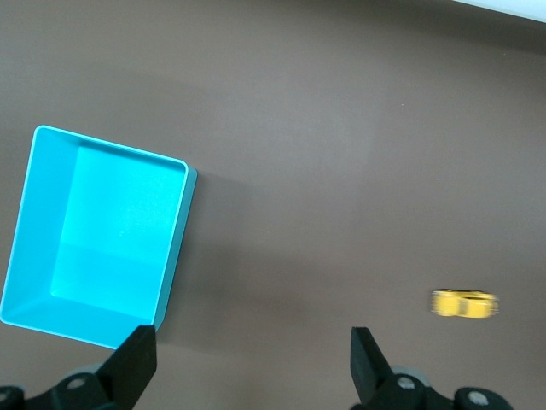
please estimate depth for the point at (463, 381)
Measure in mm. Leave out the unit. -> 637
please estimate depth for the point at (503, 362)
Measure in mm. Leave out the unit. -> 632
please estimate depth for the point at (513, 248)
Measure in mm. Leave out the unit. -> 605
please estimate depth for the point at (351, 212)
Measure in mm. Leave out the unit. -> 599
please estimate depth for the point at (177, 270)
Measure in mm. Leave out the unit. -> 615
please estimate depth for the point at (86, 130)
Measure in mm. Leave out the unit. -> 585
